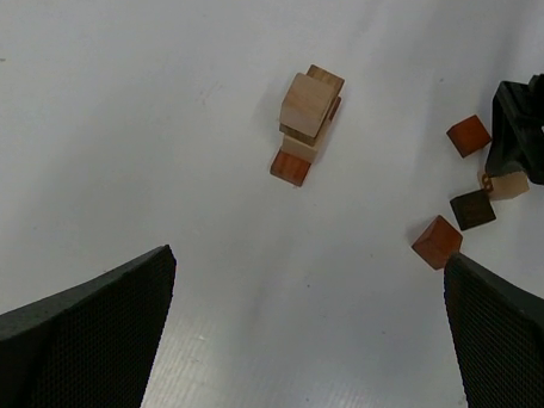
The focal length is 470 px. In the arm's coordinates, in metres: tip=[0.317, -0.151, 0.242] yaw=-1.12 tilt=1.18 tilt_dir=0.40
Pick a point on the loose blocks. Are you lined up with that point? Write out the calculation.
Loose blocks: pixel (436, 241)
Where the gripper would land if it went straight down: (278, 312)
Error right in the image ≈ 0.127 m
Error up in the image ≈ 0.058 m
Image right, in the arm's axes = (cos(yaw), sin(yaw)) = (cos(-1.12), sin(-1.12)) = (0.436, -0.900)
Image up, in the arm's axes = (-sin(yaw), cos(yaw)) = (0.900, 0.436)
Move = error right × image right + error up × image up = 0.127 × (0.436, -0.900) + 0.058 × (0.900, 0.436) = (0.108, -0.089) m
New position = tip + move = (0.317, -0.151) + (0.108, -0.089) = (0.425, -0.240) m
Distance to move = √(0.108² + (-0.089)²) = 0.140 m
Lined up (within 0.02 m)? 0.140 ≥ 0.02, so no
